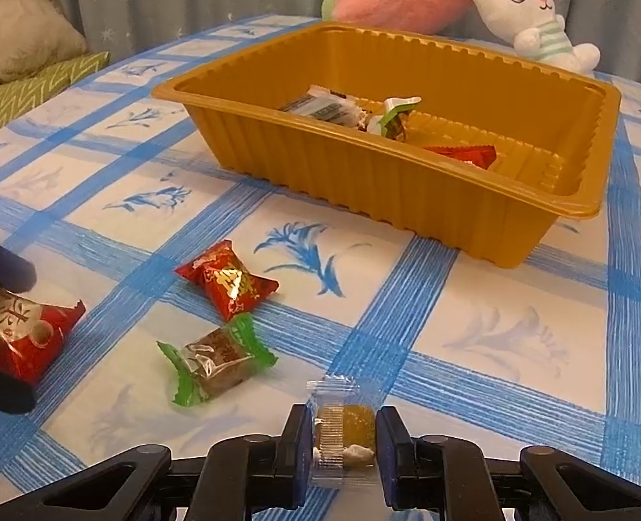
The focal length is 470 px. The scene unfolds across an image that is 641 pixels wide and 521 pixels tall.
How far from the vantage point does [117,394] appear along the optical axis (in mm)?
183

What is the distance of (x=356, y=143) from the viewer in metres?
0.22

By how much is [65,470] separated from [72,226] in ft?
0.57

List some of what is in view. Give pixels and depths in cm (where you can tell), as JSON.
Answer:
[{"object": "small red candy", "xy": [229, 282], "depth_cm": 21.2}, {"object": "large red snack packet", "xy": [16, 334], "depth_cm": 17.3}, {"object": "white rabbit plush", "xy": [525, 11], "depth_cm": 43.6}, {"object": "clear-wrapped yellow-brown candy", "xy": [338, 427]}, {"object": "gold plastic tray", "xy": [293, 160], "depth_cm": 27.8}, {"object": "green-wrapped candy", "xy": [216, 363], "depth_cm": 18.0}]

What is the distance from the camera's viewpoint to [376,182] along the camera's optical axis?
25.2 cm

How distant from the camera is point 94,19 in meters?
1.03

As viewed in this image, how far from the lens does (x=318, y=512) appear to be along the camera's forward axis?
14.4cm

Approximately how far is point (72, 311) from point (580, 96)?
360 millimetres

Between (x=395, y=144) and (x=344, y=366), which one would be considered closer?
(x=344, y=366)

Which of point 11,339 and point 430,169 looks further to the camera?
point 430,169

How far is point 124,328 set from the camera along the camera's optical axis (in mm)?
212

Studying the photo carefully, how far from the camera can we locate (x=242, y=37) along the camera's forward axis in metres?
0.65

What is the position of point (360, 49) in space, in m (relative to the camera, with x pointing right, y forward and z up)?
(0.033, 0.401, 0.189)

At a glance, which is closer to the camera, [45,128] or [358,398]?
[358,398]

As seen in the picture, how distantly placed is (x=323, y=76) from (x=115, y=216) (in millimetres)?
229

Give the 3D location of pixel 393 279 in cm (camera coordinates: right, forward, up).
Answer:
(3.6, 23.7, -0.9)

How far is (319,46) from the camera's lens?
15.89 inches

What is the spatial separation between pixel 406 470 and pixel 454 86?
0.35 metres
